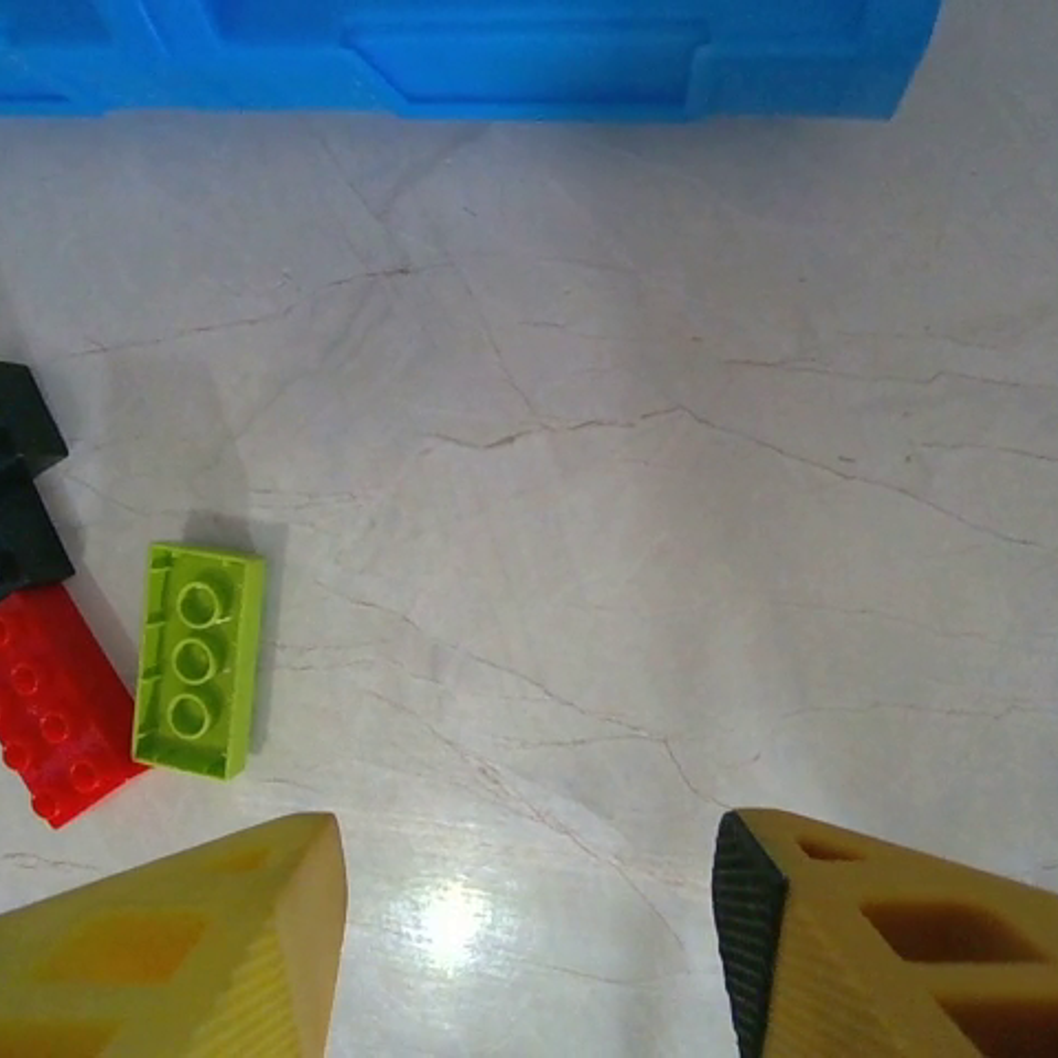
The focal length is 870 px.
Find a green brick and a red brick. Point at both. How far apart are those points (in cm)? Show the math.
Green brick: at (199, 657), depth ≈ 24.8 cm
Red brick: at (38, 702), depth ≈ 24.6 cm
Gap in the image plane ≈ 4.7 cm
Depth gap = 24.8 - 24.6 = 0.2 cm
Distance = √(gap in the image plane² + depth gap²) = √(4.7² + 0.2²) = 4.7 cm
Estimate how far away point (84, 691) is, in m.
0.248
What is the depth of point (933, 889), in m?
0.071
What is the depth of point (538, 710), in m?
0.235
